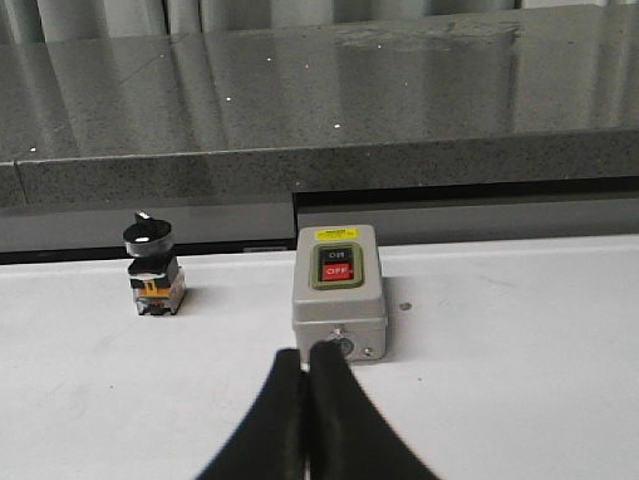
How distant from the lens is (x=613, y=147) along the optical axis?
1.558 feet

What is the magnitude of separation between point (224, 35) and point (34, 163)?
54.8 centimetres

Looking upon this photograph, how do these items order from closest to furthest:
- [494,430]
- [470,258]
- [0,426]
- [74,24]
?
[494,430] → [0,426] → [470,258] → [74,24]

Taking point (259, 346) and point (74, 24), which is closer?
point (259, 346)

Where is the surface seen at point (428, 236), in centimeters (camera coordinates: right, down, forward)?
(9.4, -0.3, 53.3)

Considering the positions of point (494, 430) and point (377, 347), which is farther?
point (377, 347)

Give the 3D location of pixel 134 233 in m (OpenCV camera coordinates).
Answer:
(-0.131, -0.005, 0.437)

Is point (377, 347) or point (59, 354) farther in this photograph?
point (59, 354)

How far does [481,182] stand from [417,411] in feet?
0.68

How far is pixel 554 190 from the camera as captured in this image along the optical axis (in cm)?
51.0

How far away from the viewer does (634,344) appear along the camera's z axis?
0.40 meters

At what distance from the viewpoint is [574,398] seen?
1.183ft

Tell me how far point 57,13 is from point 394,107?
74.8cm

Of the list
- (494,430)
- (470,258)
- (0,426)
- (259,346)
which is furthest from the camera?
(470,258)

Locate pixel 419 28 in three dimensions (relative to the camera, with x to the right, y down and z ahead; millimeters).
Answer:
(148, -312, 913)

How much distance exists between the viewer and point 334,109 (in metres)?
0.57

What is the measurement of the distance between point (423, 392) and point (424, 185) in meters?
0.18

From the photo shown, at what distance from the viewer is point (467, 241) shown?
53.2cm

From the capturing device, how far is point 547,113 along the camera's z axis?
20.33 inches

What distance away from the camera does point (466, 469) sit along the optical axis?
1.055 feet

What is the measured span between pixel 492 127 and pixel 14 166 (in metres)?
0.39

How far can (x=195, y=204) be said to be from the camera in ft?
1.71

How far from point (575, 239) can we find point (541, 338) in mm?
146
